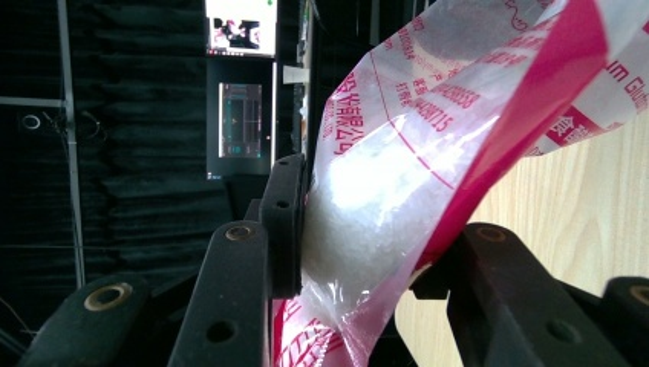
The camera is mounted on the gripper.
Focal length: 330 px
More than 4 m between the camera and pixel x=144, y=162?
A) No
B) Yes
A
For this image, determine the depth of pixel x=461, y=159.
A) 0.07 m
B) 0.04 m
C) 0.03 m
A
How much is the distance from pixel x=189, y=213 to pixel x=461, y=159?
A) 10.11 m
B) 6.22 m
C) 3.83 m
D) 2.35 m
D
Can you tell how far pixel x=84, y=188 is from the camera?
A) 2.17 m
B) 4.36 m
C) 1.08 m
A
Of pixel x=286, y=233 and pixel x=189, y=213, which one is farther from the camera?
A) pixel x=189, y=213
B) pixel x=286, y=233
A
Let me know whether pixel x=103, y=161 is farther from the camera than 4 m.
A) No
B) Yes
A
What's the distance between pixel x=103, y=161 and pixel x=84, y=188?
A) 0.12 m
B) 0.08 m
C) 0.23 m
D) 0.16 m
C
